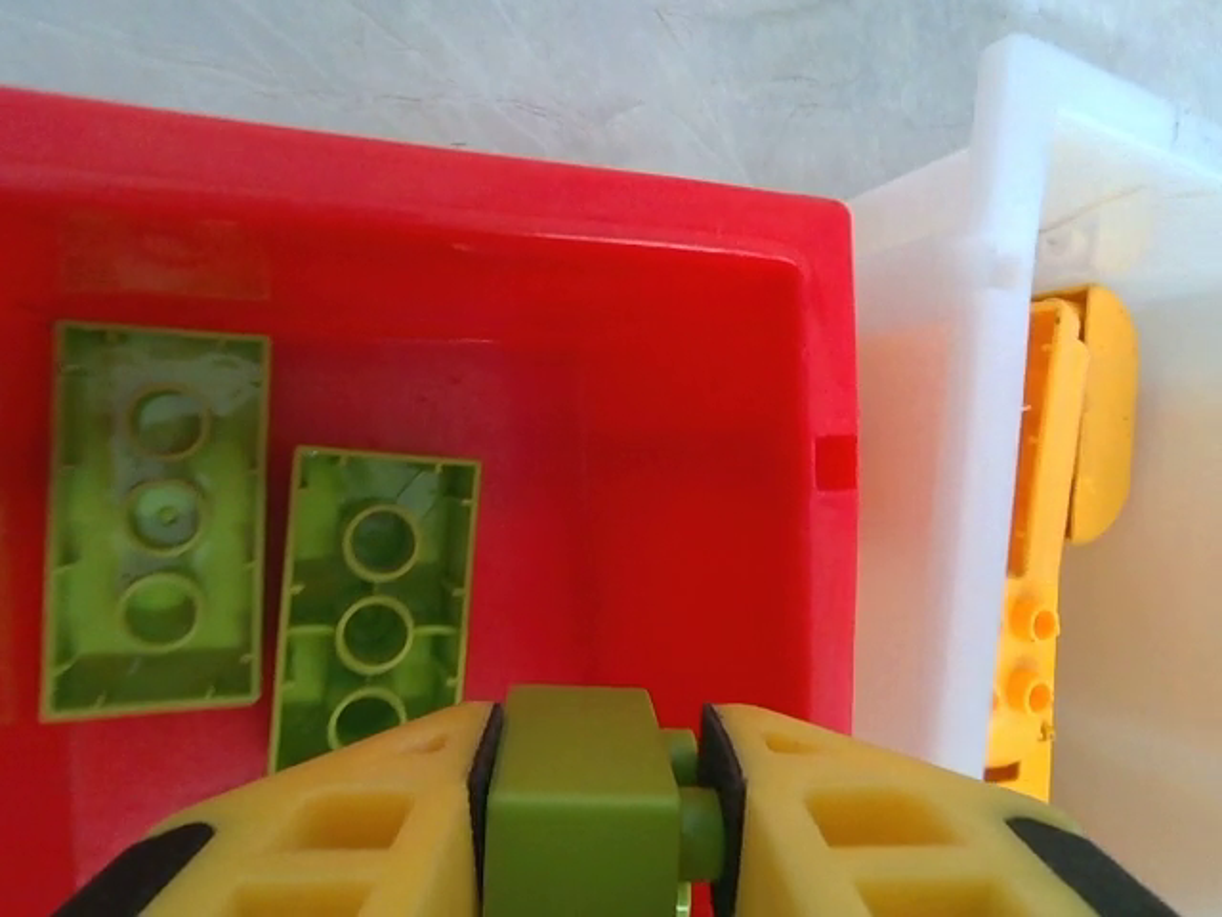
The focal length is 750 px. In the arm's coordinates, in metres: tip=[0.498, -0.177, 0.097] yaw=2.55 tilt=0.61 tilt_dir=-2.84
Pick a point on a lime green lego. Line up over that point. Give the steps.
Lime green lego: pixel (583, 793)
Spot straight below the gripper: (606, 744)
Gap right in the image: about -0.011 m
Gap up in the image: about 0.004 m
Image right, in the arm's axes = (cos(yaw), sin(yaw)) = (cos(2.55), sin(2.55)) = (-0.830, 0.558)
Image up, in the arm's axes = (-sin(yaw), cos(yaw)) = (-0.558, -0.830)
Move = gap right * image right + gap up * image up = -0.011 * (-0.830, 0.558) + 0.004 * (-0.558, -0.830) = (0.007, -0.009) m
Goal = tip + move = (0.498, -0.177) + (0.007, -0.009) = (0.505, -0.186) m
Distance to move = sqrt(0.007^2 + (-0.009)^2) = 0.011 m
Already lined up (within 0.02 m)? 0.011 < 0.02, so yes
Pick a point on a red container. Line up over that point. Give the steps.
Red container: pixel (573, 211)
Spot straight below the gripper: (606, 744)
Gap right in the image: about -0.006 m
Gap up in the image: about 0.063 m
Image right, in the arm's axes = (cos(yaw), sin(yaw)) = (cos(2.55), sin(2.55)) = (-0.830, 0.558)
Image up, in the arm's axes = (-sin(yaw), cos(yaw)) = (-0.558, -0.830)
Move = gap right * image right + gap up * image up = -0.006 * (-0.830, 0.558) + 0.063 * (-0.558, -0.830) = (-0.030, -0.056) m
Goal = tip + move = (0.498, -0.177) + (-0.030, -0.056) = (0.468, -0.233) m
Distance to move = sqrt((-0.030)^2 + (-0.056)^2) = 0.064 m
Already lined up (within 0.02 m)? 0.064 >= 0.02, so no
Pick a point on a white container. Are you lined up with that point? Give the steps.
White container: pixel (936, 440)
Spot straight below the gripper: (606, 744)
Gap right in the image: about 0.053 m
Gap up in the image: about 0.038 m
Image right, in the arm's axes = (cos(yaw), sin(yaw)) = (cos(2.55), sin(2.55)) = (-0.830, 0.558)
Image up, in the arm's axes = (-sin(yaw), cos(yaw)) = (-0.558, -0.830)
Move = gap right * image right + gap up * image up = 0.053 * (-0.830, 0.558) + 0.038 * (-0.558, -0.830) = (-0.065, -0.002) m
Goal = tip + move = (0.498, -0.177) + (-0.065, -0.002) = (0.433, -0.179) m
Distance to move = sqrt((-0.065)^2 + (-0.002)^2) = 0.065 m
Lined up (within 0.02 m)? 0.065 >= 0.02, so no
